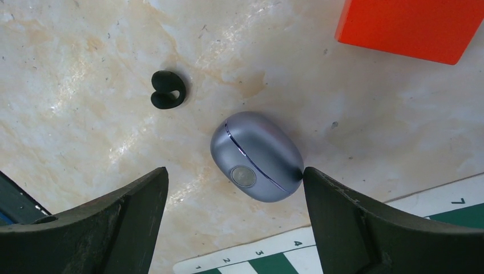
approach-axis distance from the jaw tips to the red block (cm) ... 2
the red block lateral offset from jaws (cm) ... right by 8
